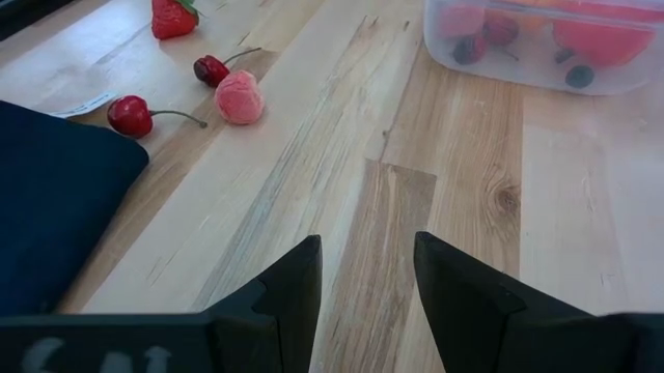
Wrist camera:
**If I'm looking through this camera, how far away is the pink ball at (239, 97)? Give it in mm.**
About 196 mm.

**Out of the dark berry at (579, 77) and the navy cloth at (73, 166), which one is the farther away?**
The dark berry.

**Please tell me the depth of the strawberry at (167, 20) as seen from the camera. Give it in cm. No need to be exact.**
About 26 cm.

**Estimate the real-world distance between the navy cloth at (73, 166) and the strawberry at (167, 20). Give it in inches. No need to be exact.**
About 6 in.

